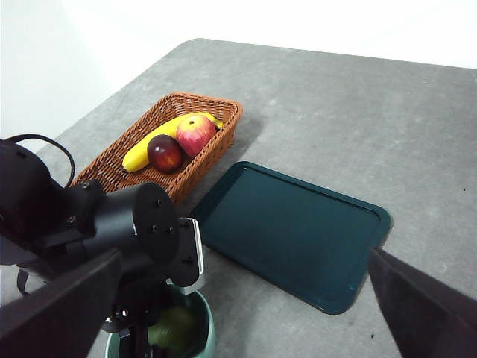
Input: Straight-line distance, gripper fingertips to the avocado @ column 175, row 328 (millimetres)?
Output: ~276 mm
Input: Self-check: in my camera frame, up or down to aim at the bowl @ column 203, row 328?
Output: down
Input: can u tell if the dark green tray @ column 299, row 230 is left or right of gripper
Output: right
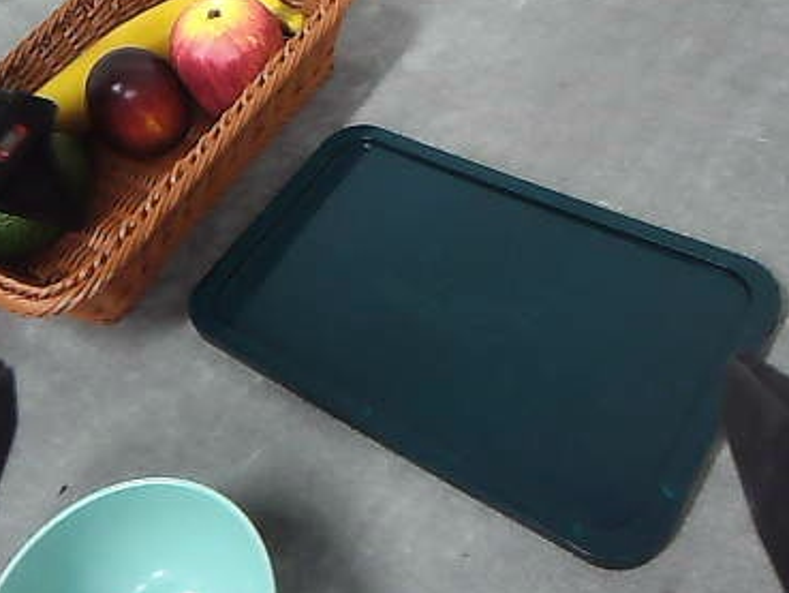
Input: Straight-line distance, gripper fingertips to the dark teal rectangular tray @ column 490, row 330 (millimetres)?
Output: ~362 mm
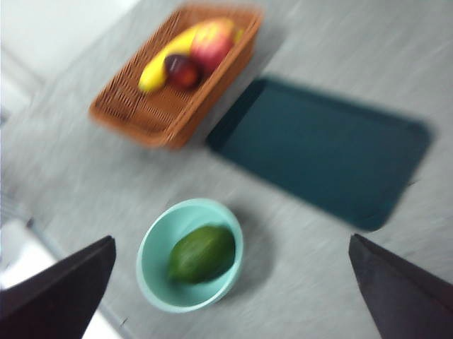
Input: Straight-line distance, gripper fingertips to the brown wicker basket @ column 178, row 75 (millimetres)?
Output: ~443 mm
